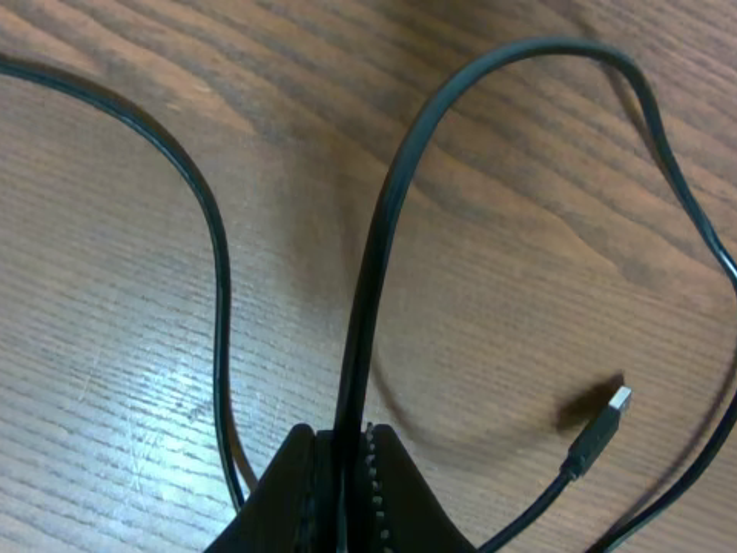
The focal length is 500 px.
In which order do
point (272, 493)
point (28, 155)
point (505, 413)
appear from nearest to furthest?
point (272, 493) → point (28, 155) → point (505, 413)

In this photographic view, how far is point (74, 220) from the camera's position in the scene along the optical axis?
0.180 m

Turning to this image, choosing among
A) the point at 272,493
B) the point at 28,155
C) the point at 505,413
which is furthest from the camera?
the point at 505,413

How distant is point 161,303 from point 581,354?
0.171m

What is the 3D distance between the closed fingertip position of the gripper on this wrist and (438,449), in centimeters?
12.2

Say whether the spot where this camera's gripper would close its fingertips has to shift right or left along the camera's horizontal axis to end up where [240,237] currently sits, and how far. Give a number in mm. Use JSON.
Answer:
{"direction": "left", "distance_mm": 43}

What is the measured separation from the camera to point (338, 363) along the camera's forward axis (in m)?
0.198

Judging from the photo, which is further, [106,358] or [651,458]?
[651,458]

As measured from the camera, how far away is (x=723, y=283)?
0.220 metres

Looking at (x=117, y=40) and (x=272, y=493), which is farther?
(x=117, y=40)

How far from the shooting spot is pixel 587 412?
21.4 cm

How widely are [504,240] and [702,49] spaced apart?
116mm

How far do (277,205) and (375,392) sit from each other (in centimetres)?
8.4

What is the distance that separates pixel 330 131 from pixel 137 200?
0.078 meters

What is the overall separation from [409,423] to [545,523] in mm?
75

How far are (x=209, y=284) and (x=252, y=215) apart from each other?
3.1 centimetres

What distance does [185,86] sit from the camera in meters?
0.183

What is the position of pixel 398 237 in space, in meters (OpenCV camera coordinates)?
(0.011, -0.015, 0.198)

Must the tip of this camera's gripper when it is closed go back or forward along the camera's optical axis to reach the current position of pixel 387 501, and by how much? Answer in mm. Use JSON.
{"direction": "back", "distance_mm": 29}

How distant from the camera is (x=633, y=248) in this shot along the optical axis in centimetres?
21.3

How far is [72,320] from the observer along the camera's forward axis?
18.2 centimetres

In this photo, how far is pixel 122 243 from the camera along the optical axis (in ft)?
0.600

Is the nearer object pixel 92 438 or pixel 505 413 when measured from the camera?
pixel 92 438

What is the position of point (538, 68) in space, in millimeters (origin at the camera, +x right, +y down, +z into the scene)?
(68, -83, 203)

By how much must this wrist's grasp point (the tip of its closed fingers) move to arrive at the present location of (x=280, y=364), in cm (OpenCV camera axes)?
(-2.9, 0.1, 9.9)

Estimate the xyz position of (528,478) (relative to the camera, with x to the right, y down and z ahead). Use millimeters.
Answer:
(67, 85, 212)

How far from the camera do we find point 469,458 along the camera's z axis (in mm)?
208
